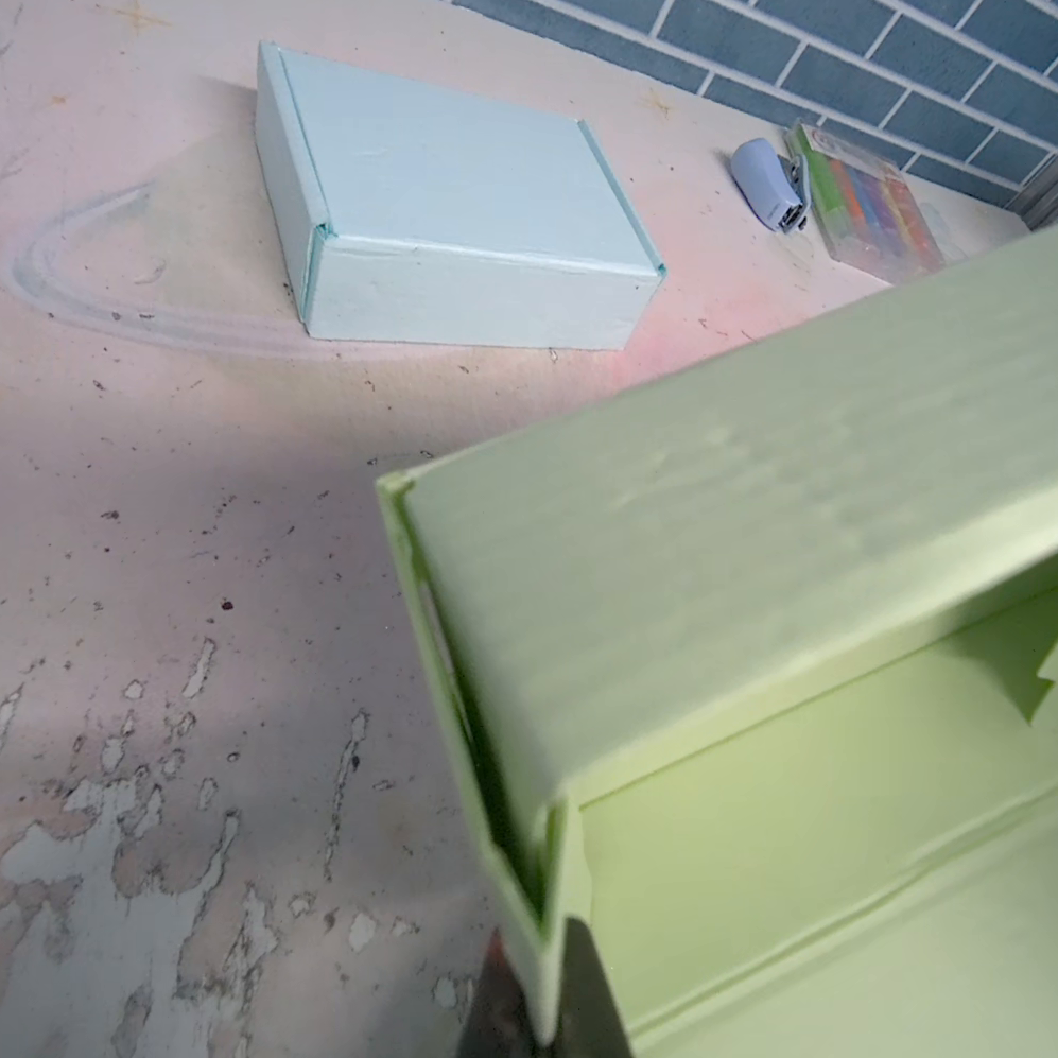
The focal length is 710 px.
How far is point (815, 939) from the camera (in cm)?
14.2
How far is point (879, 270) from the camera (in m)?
0.51
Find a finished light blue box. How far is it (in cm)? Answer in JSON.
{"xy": [460, 223], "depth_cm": 27.3}
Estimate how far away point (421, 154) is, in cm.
28.6
